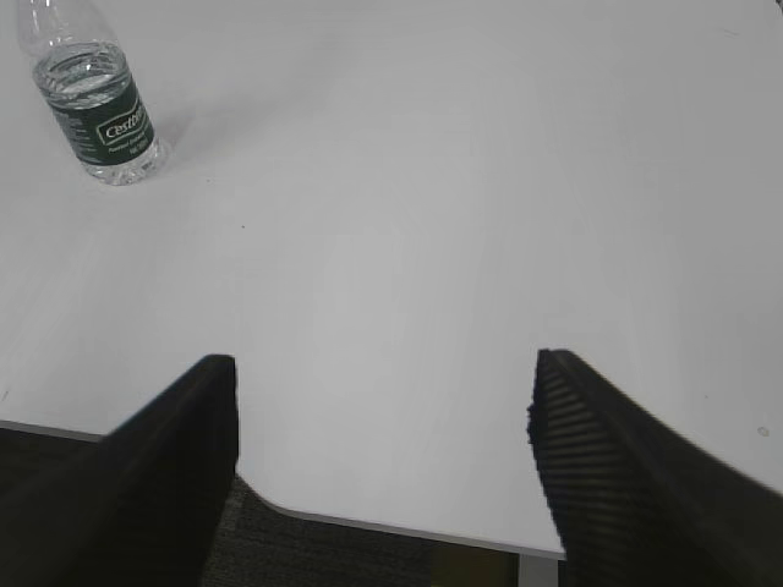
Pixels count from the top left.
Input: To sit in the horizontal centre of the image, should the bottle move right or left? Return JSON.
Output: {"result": "right"}
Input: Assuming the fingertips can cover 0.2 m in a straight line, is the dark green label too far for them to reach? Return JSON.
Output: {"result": true}
